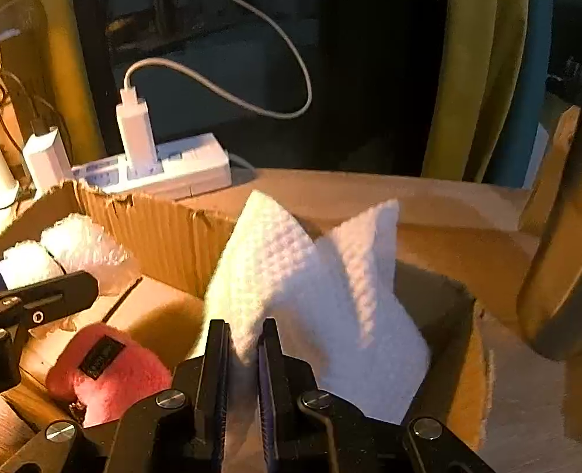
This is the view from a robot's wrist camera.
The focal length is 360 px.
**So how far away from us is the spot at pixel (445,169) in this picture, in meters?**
About 0.741 meters.

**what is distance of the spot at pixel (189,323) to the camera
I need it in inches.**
8.1 inches.

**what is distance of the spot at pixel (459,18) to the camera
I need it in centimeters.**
It's roughly 53.6 centimeters from the lens.

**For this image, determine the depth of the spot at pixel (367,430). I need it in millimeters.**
Close to 66 millimeters.

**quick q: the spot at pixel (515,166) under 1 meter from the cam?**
yes

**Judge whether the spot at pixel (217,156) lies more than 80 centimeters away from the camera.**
no

